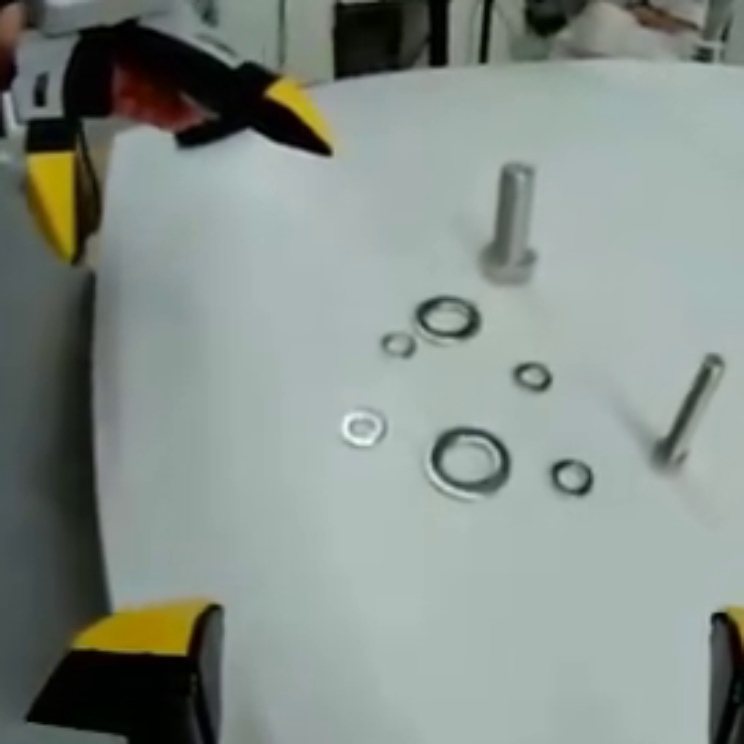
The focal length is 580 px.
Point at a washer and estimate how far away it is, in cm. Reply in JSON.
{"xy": [460, 447], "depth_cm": 24.6}
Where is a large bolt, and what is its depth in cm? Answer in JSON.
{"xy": [510, 261], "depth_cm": 32.3}
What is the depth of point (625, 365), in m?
0.285
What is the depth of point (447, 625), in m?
0.188
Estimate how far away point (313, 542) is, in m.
0.210
